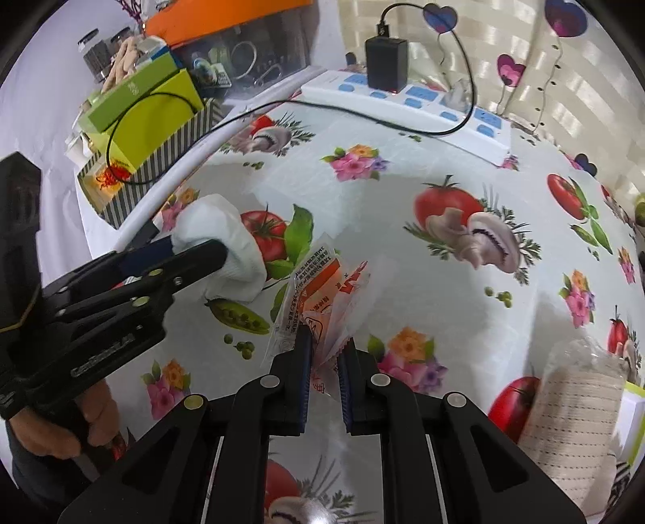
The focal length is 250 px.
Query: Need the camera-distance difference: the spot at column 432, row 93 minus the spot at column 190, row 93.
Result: -3.4 centimeters
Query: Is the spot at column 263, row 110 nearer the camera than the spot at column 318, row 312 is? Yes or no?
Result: no
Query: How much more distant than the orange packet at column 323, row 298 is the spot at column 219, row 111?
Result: 16.6 centimeters
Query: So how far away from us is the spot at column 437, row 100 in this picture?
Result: 21.1 centimeters
